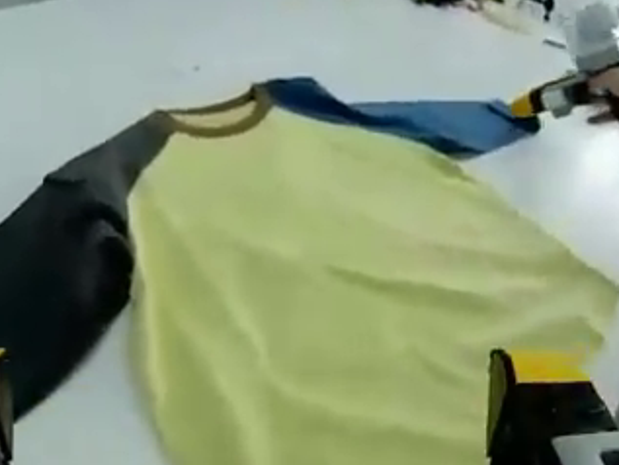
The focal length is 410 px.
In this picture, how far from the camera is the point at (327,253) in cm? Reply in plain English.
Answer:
About 29.5 centimetres from the camera.
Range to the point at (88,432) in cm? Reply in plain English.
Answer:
That's 17.5 centimetres.
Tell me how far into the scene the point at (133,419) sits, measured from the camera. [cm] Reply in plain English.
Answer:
The point at (133,419) sits about 18.8 centimetres away.
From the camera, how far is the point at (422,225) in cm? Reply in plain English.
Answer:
33.5 centimetres or so.
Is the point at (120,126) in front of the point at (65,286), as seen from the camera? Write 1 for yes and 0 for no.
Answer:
0
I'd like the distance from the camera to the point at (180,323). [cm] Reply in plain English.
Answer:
Estimated at 23.0 centimetres.
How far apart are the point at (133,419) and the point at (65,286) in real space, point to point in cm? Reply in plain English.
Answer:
I get 9.1 centimetres.
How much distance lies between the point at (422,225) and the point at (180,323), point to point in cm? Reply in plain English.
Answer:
20.6 centimetres or so.
